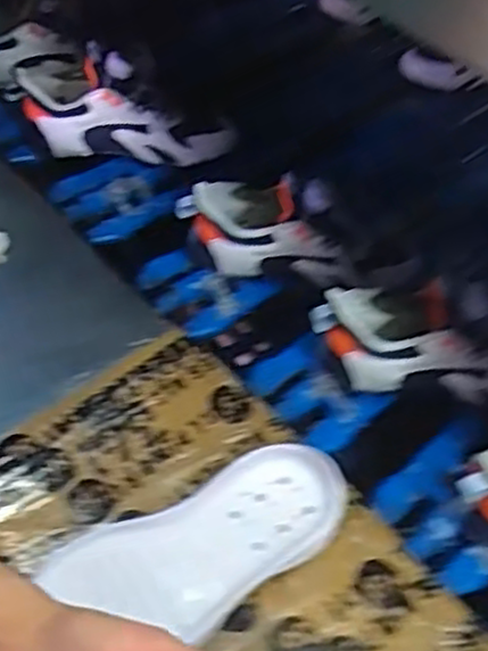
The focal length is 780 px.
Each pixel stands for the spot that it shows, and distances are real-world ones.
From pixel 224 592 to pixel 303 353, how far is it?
239 mm

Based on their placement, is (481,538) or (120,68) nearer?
(481,538)

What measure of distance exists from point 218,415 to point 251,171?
0.334 metres

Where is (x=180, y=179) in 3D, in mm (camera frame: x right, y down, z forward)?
(-67, -152, 802)

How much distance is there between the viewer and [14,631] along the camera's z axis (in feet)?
1.234

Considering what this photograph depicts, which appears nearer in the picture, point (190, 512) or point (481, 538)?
point (190, 512)

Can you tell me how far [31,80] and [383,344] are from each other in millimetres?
427

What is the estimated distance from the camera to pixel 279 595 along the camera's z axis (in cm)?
53.9

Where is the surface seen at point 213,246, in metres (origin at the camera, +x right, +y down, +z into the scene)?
(-0.028, -0.071, 0.692)

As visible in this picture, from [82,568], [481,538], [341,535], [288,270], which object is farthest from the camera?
[288,270]

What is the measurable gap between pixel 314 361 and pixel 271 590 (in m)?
0.206

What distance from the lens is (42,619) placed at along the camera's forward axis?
380 millimetres

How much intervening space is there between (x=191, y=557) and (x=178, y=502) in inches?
1.46

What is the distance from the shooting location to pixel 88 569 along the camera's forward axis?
1.651 ft

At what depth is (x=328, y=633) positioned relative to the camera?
0.532 m

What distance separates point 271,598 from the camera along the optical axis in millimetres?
538

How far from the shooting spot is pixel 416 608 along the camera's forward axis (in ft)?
1.813

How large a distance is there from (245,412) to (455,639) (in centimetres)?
20.0

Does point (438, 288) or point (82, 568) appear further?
point (438, 288)

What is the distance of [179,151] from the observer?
79.8 centimetres

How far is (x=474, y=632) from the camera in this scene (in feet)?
1.804

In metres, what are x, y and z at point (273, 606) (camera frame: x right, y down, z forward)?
(0.017, 0.182, 0.535)

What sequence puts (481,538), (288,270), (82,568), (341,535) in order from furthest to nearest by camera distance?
(288,270)
(481,538)
(341,535)
(82,568)
